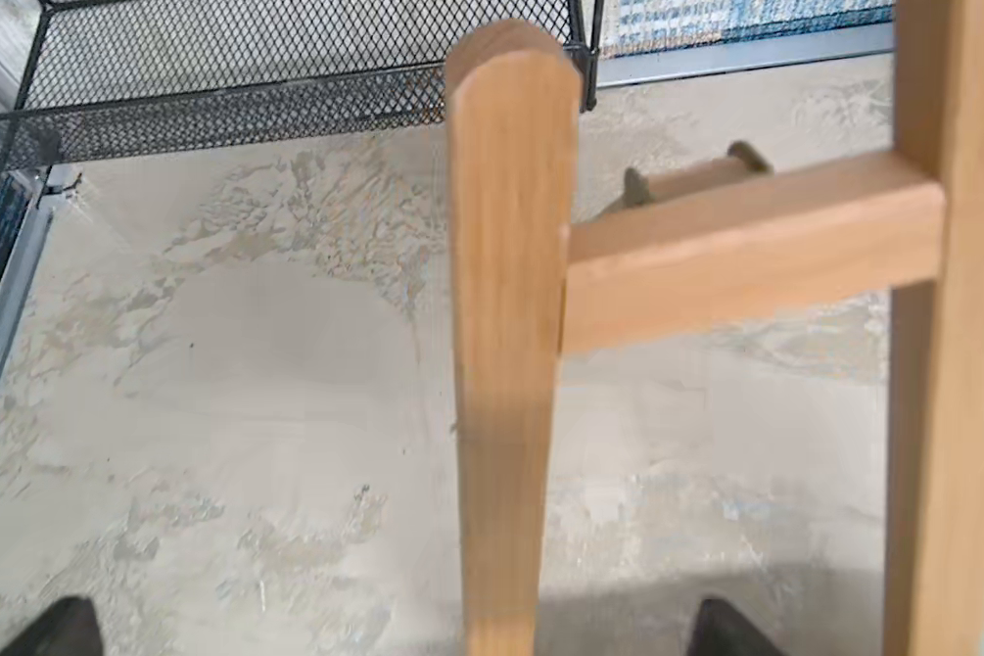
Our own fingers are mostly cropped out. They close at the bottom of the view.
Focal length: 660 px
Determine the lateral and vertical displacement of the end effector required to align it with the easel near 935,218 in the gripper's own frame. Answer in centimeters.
9.5 centimeters right and 4.2 centimeters up
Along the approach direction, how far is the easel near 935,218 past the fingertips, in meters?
around 0.045 meters
